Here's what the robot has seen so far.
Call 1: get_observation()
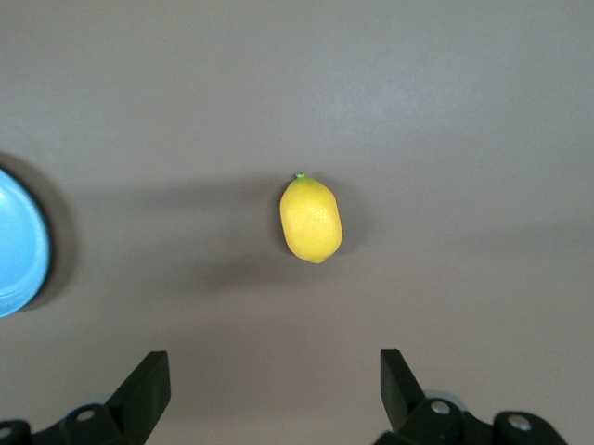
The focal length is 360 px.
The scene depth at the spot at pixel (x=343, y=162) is 383 millimeters.
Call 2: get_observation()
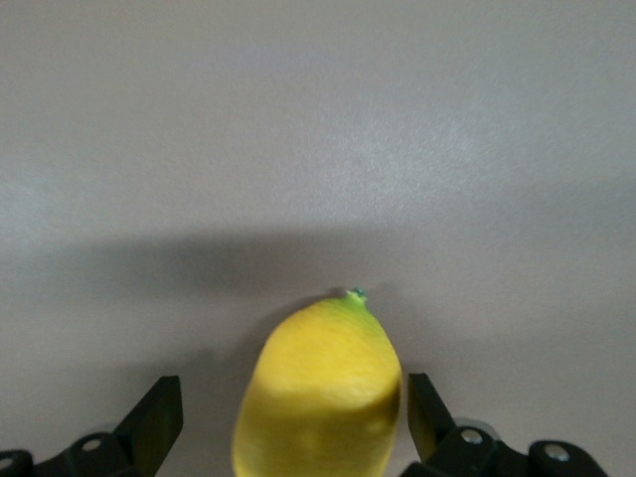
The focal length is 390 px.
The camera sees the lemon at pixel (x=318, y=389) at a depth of 133 millimeters.
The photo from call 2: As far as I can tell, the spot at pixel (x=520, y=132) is 169 millimeters from the camera.
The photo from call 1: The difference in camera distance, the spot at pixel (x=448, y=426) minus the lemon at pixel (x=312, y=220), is -256 millimeters.
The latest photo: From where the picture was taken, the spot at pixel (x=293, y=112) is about 170 millimeters away.
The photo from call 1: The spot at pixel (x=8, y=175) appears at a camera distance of 402 millimeters.
